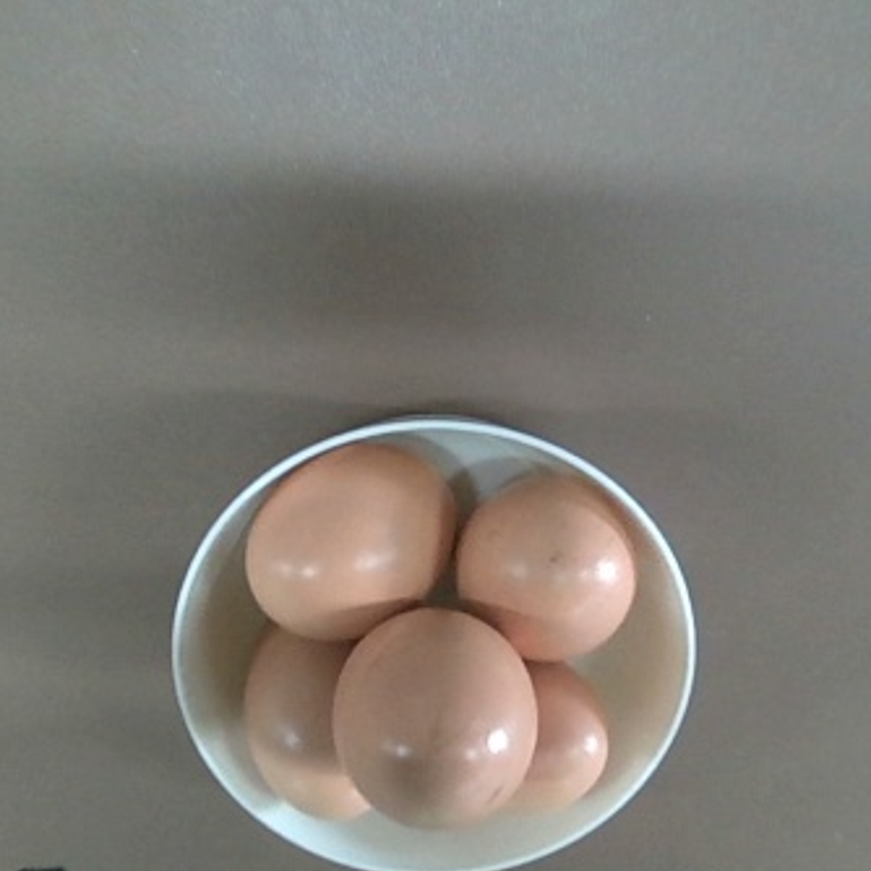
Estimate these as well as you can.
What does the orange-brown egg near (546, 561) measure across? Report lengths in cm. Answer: 4.1 cm
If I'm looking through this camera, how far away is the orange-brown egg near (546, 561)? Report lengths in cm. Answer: 22.1 cm
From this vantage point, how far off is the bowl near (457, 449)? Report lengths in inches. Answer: 9.5 in
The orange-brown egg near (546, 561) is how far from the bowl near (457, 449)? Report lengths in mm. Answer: 38 mm
